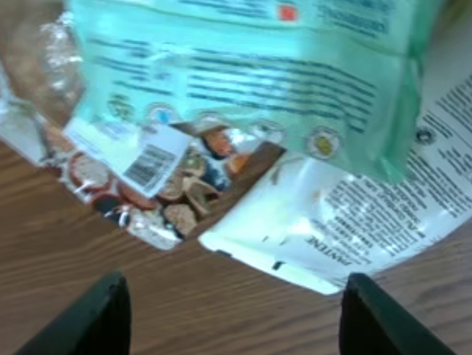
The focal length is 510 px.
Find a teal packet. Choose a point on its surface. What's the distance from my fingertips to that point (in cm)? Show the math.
Where the fingertips would meet: at (231, 301), depth ≈ 9.5 cm
Teal packet: at (259, 32), depth ≈ 15.3 cm
Ahead = object depth − fingertip depth = 15.3 − 9.5 = 5.8 cm
Right of the fingertips ≈ 0.8 cm
Down from the fingertips ≈ -5.9 cm
Total distance = √(ahead² + right² + down²) = √(5.8² + 0.8² + (-5.9)²) = 8.3 cm
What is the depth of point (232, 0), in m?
0.149
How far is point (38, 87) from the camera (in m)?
0.217
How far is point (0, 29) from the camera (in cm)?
21.3
